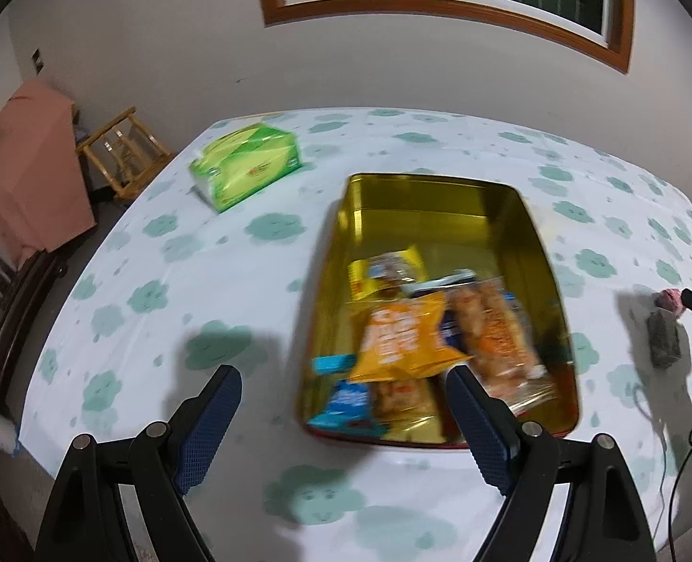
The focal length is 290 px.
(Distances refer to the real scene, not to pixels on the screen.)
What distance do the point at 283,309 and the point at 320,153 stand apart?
0.871ft

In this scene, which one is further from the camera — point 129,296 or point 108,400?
point 129,296

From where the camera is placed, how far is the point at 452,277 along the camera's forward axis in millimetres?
216

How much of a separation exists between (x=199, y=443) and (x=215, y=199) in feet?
1.04

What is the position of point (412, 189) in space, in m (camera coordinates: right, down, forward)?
(0.067, -0.092, 0.278)

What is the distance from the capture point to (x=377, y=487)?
0.510 ft

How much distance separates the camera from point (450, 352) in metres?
0.16

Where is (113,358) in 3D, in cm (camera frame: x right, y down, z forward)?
(-24.3, 7.9, 22.6)

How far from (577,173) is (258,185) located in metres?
0.50

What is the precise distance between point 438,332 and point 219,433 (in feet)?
0.43

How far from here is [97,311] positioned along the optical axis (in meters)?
0.27

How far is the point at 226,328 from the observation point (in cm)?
24.0

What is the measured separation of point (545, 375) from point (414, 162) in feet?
1.03

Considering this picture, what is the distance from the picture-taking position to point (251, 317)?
245mm

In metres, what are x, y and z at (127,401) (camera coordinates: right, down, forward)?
(-0.202, 0.110, 0.198)

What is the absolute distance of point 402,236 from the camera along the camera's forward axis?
285 millimetres

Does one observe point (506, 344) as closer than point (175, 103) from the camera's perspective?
Yes

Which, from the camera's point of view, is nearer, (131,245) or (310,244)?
(310,244)

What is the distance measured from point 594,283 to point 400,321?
239mm

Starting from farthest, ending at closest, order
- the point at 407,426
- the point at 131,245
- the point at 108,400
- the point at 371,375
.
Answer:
the point at 131,245 → the point at 108,400 → the point at 407,426 → the point at 371,375

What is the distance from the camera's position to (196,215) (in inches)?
13.68

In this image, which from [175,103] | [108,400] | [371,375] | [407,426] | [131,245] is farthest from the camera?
[175,103]

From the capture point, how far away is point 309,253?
283 millimetres
